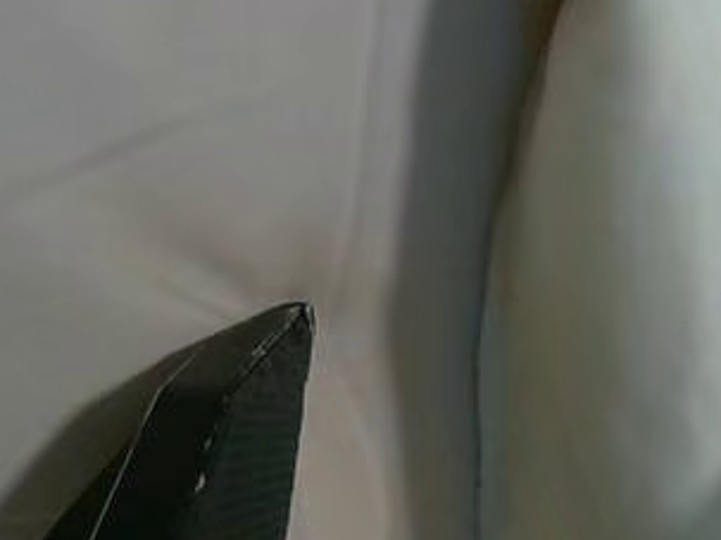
0.2 meters: is the spot at (x=34, y=93) farther than that from the camera?
no
Does the spot at (x=500, y=474) sit beyond the 0.066 meters mark from the camera?
yes
Checking: how far is the spot at (x=593, y=400) from my camera right now?
approximately 0.101 meters
What distance is the spot at (x=53, y=55) from the camera at?
approximately 0.096 meters
What distance separates the spot at (x=596, y=139) from the camera?
approximately 0.098 meters
What distance is the spot at (x=265, y=434) from the camera at?
approximately 0.092 meters
